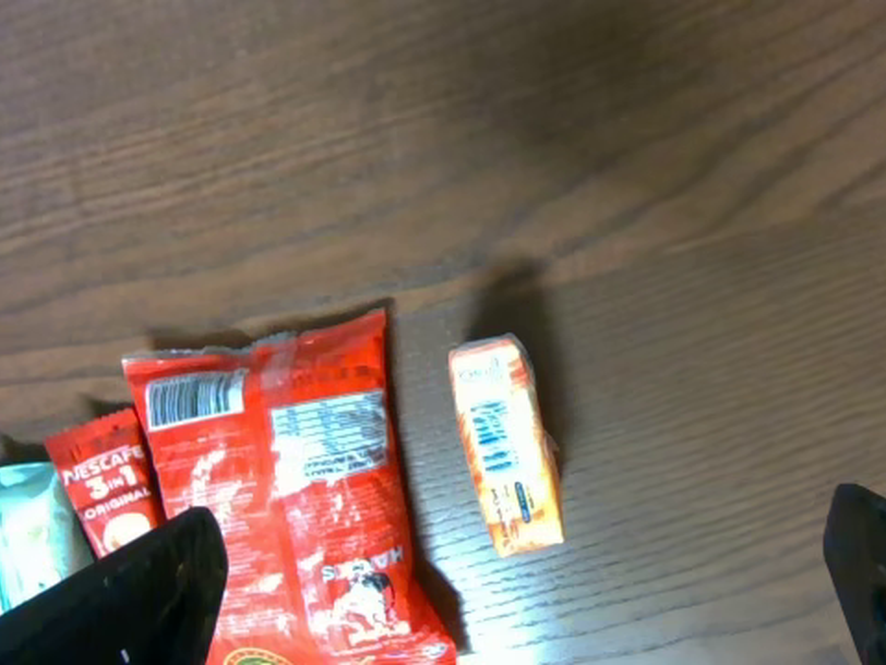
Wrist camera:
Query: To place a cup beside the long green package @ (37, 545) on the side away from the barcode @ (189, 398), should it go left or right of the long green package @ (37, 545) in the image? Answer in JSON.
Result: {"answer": "left"}
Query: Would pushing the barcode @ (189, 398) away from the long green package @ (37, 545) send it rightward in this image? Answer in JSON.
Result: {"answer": "yes"}
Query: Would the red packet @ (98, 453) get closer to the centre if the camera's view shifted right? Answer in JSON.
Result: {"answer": "no"}
